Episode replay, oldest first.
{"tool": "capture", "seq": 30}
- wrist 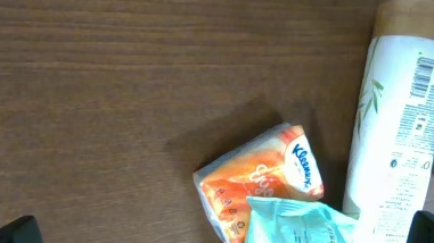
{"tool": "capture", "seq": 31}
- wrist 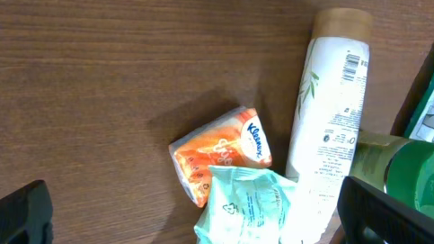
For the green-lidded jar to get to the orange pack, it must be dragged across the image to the left.
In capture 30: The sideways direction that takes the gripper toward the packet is right.
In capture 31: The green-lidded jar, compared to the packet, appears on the right side in the image.
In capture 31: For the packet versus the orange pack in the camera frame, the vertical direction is down.
